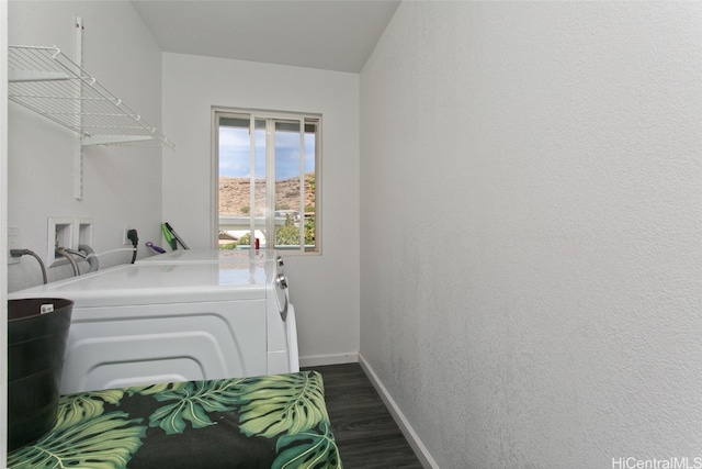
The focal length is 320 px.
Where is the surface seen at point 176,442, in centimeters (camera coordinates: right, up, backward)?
(-29, -35, -54)

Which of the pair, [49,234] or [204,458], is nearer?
[204,458]

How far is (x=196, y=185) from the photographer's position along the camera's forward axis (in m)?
2.55

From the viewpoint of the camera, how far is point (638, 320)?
0.64m

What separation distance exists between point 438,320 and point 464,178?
0.65 metres

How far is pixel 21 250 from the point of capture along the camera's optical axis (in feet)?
3.42

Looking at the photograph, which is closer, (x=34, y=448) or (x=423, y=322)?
(x=34, y=448)

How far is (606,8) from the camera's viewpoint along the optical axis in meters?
0.71

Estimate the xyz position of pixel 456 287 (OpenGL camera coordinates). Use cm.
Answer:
(43, -22, -132)

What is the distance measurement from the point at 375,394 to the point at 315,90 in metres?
2.47

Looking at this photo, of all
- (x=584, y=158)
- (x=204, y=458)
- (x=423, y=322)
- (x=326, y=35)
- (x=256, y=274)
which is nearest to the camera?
(x=204, y=458)

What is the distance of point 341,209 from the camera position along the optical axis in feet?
9.30

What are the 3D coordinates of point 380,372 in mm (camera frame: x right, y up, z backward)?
(211, -1005, -2342)

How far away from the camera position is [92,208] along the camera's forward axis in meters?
1.53

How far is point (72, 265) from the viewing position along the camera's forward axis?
1242 millimetres

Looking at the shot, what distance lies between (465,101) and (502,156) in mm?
338

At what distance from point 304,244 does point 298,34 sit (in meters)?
1.61

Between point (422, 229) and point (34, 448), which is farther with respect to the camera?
point (422, 229)

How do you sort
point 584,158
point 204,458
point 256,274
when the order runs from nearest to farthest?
point 204,458 → point 584,158 → point 256,274

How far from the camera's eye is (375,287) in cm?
244

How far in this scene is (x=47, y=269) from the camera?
46.8 inches

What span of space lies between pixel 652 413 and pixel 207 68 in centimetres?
307

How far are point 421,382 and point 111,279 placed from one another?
1.44 metres
